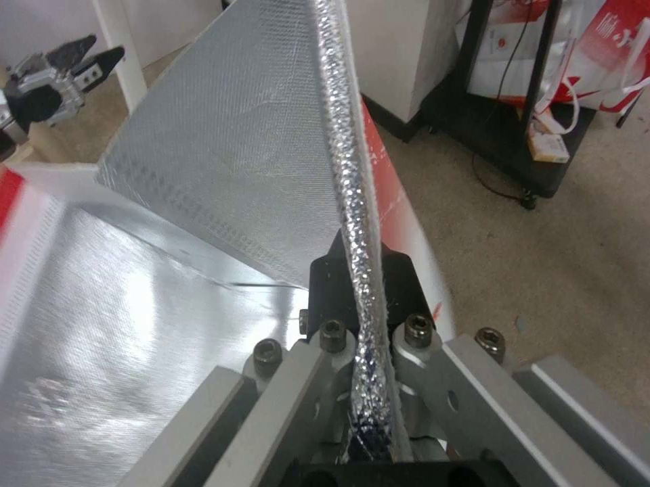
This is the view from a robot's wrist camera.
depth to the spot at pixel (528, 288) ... 80.3cm
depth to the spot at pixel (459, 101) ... 97.5cm
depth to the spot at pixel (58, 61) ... 41.6cm
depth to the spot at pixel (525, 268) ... 82.5cm
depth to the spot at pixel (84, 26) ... 103.1cm
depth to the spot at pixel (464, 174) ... 95.8cm
